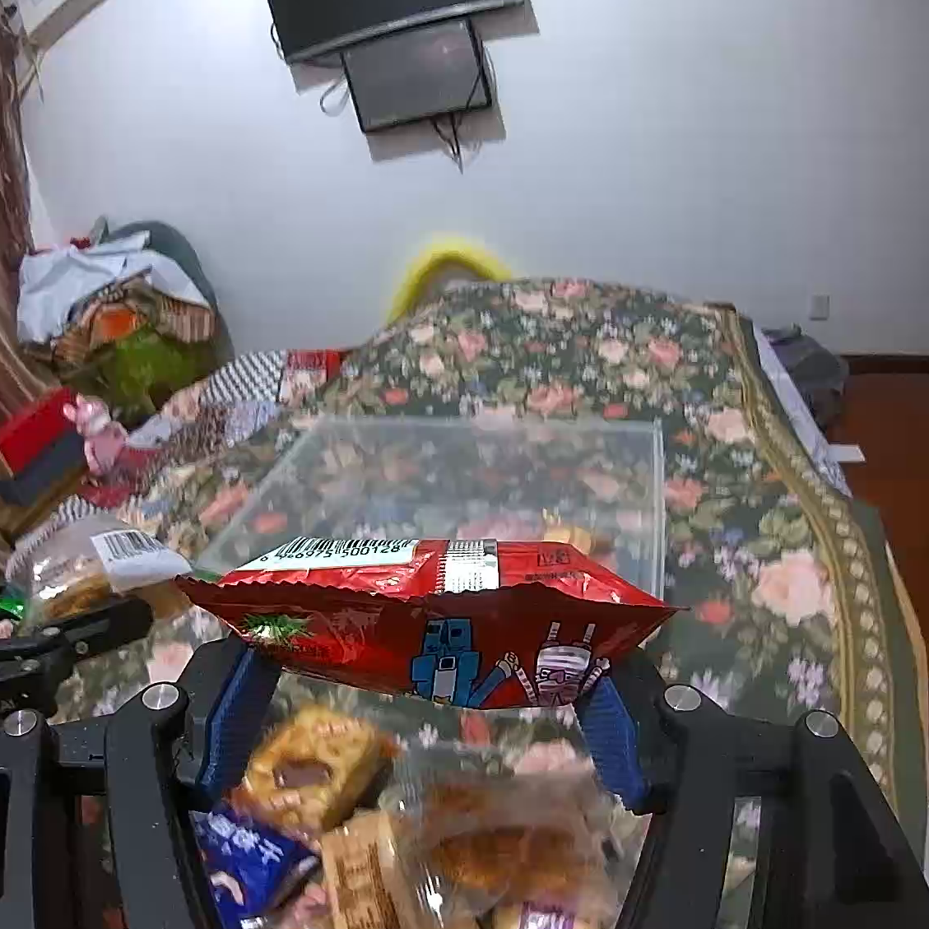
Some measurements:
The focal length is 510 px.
Suppose you list the objects from nearest to farthest relative to the camera. Is the smaller monitor located at (415, 74) listed earlier than the blue packet located at (256, 865)? -> No.
Between the smaller monitor located at (415, 74) and the blue packet located at (256, 865), which would min() with key set to pixel x return, the smaller monitor located at (415, 74) or the blue packet located at (256, 865)? -> The blue packet.
Which way should the blue packet located at (256, 865) slide to reach the nearer side edge of the photo, left or right? -> Left.
If someone wrongly assumed the blue packet located at (256, 865) and the smaller monitor located at (415, 74) were equally far from the camera, would they overestimate or underestimate how big the blue packet located at (256, 865) is compared with the smaller monitor located at (415, 74)? -> Overestimate.
